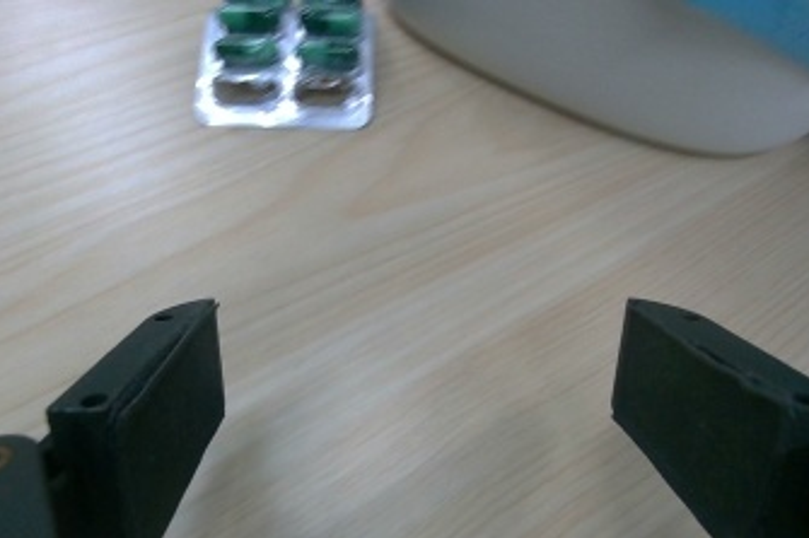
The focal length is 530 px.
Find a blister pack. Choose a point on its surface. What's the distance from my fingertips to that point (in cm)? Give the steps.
Where the fingertips would meet: pixel (421, 324), depth ≈ 11.4 cm
Blister pack: pixel (286, 63), depth ≈ 17.5 cm
Forward = object depth - fingertip depth = 17.5 - 11.4 = 6.1 cm
Right of the fingertips ≈ -4.0 cm
Down from the fingertips ≈ -8.3 cm
Distance = √(forward² + right² + down²) = √(6.1² + (-4.0)² + (-8.3)²) = 11.0 cm
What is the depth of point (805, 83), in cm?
14.6
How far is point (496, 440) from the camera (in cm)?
12.1
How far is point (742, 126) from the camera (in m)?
0.162
